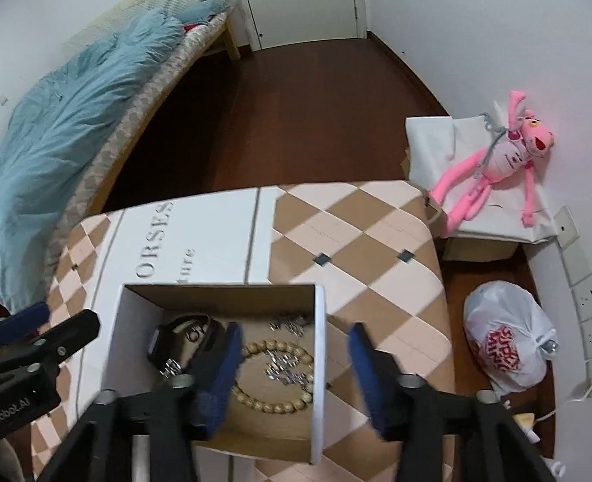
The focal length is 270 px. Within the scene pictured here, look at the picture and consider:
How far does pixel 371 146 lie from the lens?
997 mm

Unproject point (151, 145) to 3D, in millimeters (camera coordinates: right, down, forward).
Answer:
(-792, -543, 1278)

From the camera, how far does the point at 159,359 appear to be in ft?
0.696

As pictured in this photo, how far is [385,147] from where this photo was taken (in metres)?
0.988

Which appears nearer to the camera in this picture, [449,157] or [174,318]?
[174,318]

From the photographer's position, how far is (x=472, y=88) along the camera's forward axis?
2.246 ft

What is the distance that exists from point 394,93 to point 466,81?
0.540 m

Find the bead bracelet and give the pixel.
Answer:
(273,379)

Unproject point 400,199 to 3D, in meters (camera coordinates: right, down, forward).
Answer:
(0.119, -0.048, 0.291)

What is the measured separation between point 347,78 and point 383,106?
358 mm

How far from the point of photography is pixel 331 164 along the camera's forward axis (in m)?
0.974

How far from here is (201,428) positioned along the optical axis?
0.194 ft

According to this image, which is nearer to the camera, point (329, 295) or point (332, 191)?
point (329, 295)

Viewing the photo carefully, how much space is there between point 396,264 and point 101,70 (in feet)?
3.336

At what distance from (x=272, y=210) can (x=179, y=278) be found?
0.133 m

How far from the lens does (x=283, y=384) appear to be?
0.687 feet

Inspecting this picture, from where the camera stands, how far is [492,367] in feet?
1.405

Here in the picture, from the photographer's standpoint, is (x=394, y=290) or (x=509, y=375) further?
(x=509, y=375)
